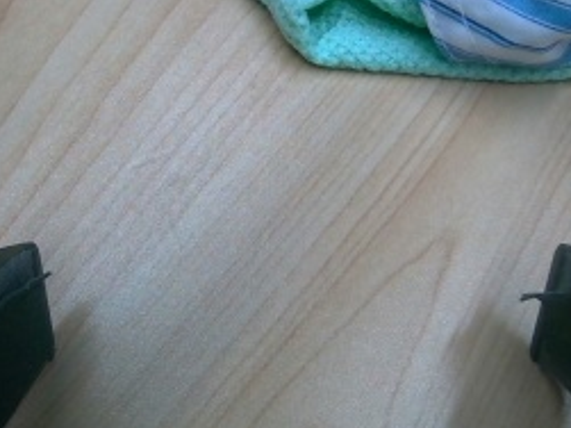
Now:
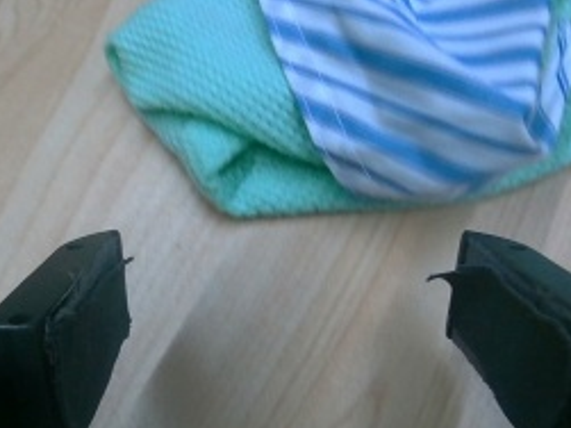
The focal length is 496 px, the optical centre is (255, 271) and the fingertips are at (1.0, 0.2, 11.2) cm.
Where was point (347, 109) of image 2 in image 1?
out of view
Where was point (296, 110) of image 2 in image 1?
out of view
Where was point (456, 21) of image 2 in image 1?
out of view
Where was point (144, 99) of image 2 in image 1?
out of view
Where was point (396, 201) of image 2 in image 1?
[482, 70]
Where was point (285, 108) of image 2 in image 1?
out of view
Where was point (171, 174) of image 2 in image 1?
[255, 15]
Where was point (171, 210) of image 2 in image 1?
[251, 49]
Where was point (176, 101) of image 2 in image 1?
out of view
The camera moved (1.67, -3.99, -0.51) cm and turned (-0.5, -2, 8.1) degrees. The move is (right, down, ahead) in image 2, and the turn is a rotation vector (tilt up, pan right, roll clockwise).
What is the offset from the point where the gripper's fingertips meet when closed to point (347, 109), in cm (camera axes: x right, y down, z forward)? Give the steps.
In image 1: out of view, so can't triangulate
Estimated depth ≈ 11.4 cm
Right of the camera = (x - centre x) · depth / focal length = (347 - 255) · 11.4 / 496 = 2.1 cm
Down from the camera = (y - centre y) · depth / focal length = (109 - 271) · 11.4 / 496 = -3.7 cm
Offset = (right, down, depth) - fingertips = (2.1, -3.7, 11.4) - (1.0, 0.2, 11.2) = (1.1, -3.9, 0.2) cm
Between the fingers? no
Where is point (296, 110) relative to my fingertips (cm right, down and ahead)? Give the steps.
In image 1: out of view, so can't triangulate
Estimated depth ≈ 11.8 cm
Right of the camera = (x - centre x) · depth / focal length = (296 - 255) · 11.8 / 496 = 1.0 cm
Down from the camera = (y - centre y) · depth / focal length = (110 - 271) · 11.8 / 496 = -3.8 cm
Offset = (right, down, depth) - fingertips = (1.0, -3.8, 11.8) - (1.0, 0.2, 11.2) = (0.0, -4.0, 0.6) cm
Between the fingers? no
